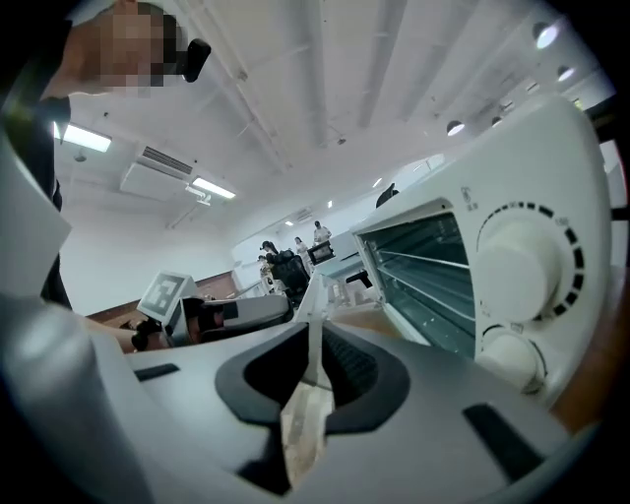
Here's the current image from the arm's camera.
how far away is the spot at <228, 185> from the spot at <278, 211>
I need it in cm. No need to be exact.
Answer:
142 centimeters
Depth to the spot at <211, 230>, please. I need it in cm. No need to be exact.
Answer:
362 centimeters
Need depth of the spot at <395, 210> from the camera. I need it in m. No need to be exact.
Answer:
0.13 meters
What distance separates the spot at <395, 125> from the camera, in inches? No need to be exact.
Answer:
129 inches
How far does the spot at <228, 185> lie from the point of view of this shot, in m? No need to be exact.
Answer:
3.12 meters
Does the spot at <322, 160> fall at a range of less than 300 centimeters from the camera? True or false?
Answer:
False
